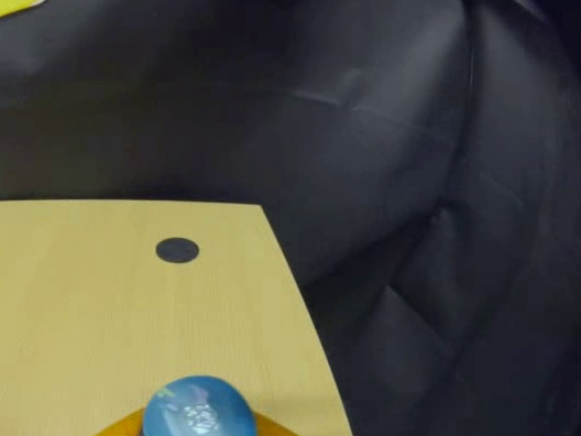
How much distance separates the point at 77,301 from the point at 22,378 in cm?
12.5

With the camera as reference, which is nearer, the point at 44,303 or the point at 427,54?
the point at 44,303

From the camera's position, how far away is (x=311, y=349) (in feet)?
1.178

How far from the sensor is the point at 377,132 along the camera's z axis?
0.720 m

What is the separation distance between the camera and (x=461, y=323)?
2.476 ft

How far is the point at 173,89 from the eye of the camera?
56.6cm

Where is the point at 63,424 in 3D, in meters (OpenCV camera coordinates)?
(-0.173, 0.185, 0.200)

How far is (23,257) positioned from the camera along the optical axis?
14.99 inches

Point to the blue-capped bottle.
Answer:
(199, 432)

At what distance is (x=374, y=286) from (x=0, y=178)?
0.919 metres

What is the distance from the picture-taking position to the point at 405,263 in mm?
902

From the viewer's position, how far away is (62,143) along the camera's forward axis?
1.767ft

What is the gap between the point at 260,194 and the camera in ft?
2.334

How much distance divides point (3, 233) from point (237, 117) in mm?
448

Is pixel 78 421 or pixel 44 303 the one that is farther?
pixel 44 303

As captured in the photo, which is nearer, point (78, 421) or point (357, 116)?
point (78, 421)

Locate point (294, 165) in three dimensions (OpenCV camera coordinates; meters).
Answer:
(0.011, -0.116, 0.702)

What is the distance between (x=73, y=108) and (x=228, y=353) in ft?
1.712
